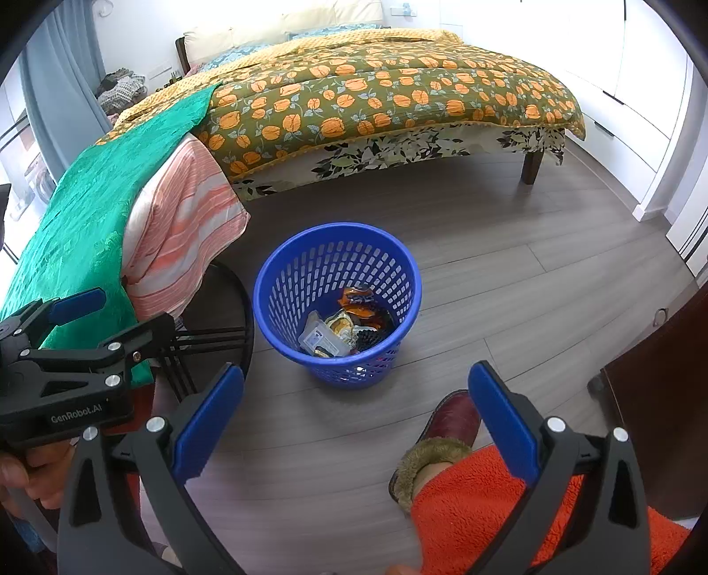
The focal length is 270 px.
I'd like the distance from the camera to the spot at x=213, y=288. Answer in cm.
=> It's roughly 74.4 centimeters from the lens.
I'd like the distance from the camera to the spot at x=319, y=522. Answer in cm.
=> It's roughly 41.5 centimeters from the lens.
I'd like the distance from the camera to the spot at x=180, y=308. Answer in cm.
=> It's roughly 35.5 centimeters from the lens.
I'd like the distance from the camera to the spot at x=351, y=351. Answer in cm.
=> It's roughly 53.7 centimeters from the lens.
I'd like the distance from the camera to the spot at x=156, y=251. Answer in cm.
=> It's roughly 28.4 centimeters from the lens.
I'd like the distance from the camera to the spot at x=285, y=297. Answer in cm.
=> It's roughly 49.6 centimeters from the lens.
